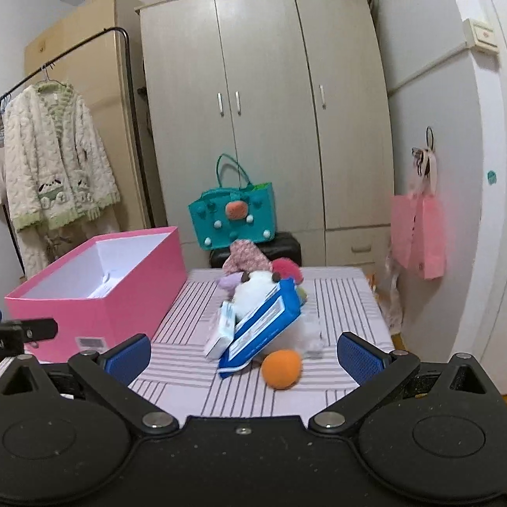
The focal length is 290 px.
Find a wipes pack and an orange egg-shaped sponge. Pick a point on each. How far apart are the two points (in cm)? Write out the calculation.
Wipes pack: pixel (280, 309), depth ≈ 29.3 cm
Orange egg-shaped sponge: pixel (280, 368), depth ≈ 27.9 cm
Gap in the image plane ≈ 5.9 cm
Depth gap = 29.3 - 27.9 = 1.4 cm
Total distance = √(gap in the image plane² + depth gap²) = √(5.9² + 1.4²) = 6.1 cm
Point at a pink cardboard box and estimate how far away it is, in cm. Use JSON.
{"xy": [114, 289], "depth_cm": 30.7}
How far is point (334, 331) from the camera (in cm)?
36.4
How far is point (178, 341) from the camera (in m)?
0.384
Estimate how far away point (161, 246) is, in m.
0.451
